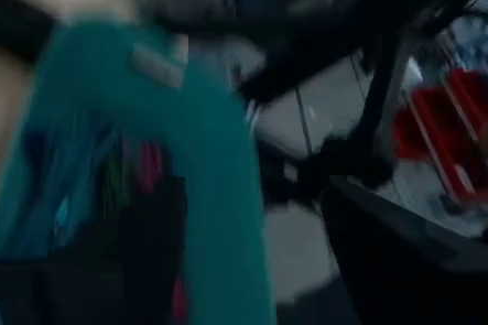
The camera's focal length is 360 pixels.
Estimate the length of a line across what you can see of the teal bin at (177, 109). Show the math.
Actual size ≈ 22.7 cm
Edge pixels: (60, 30), (267, 273)
Size in pixels = √((267 − 60)² + (273 − 30)²) = 319 px
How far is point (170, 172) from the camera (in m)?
0.356
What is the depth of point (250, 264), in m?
0.254
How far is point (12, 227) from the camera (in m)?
0.239
